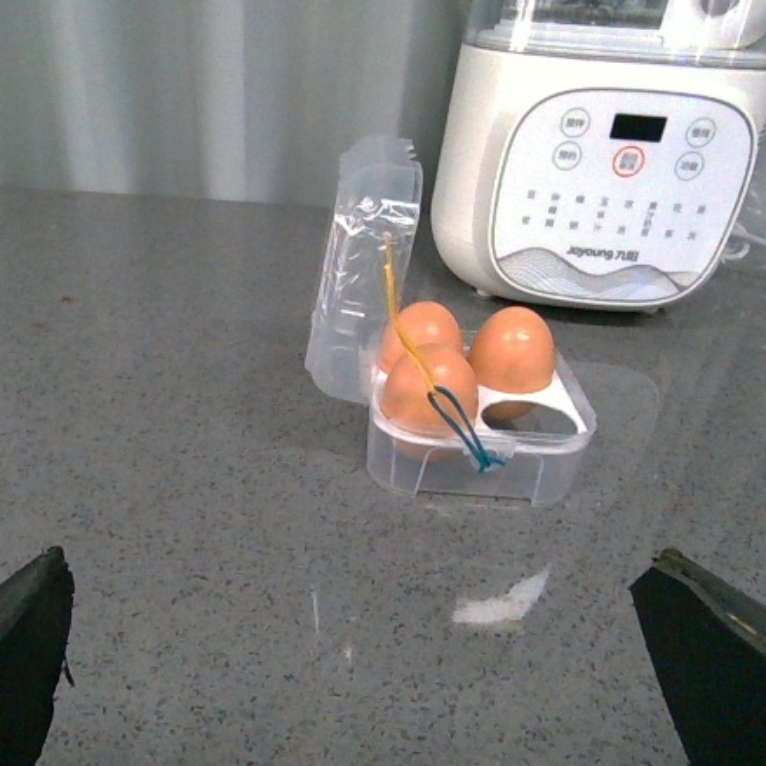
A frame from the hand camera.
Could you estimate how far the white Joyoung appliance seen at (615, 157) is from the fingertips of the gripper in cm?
About 41.7 cm.
